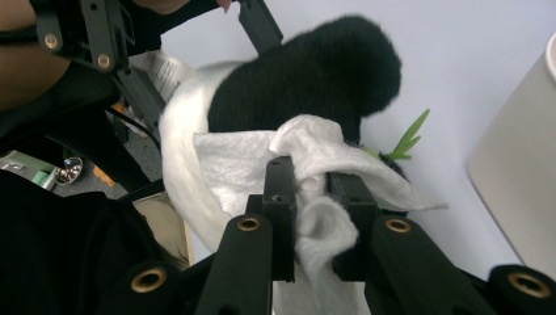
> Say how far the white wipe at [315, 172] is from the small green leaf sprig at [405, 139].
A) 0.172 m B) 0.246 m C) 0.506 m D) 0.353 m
B
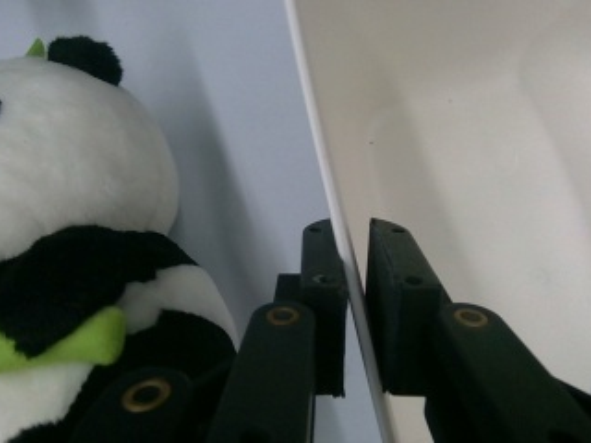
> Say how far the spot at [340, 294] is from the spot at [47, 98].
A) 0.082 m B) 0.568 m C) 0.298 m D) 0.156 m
D
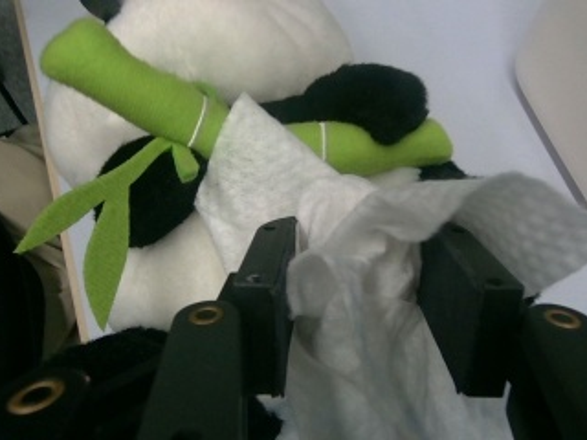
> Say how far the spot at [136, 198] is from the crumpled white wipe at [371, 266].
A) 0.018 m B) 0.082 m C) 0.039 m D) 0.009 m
B
